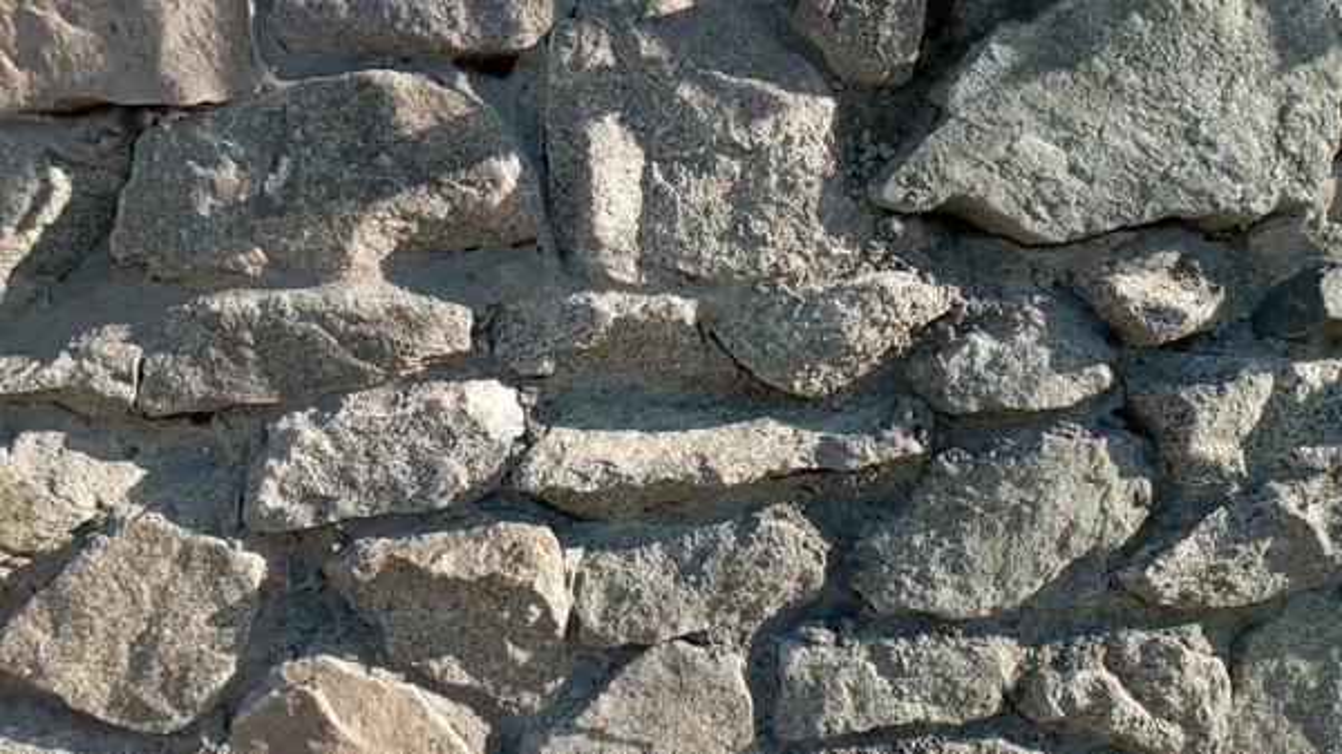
Whats the length of the rough pitted rock at (327,180)
Answer in feet.
1 foot
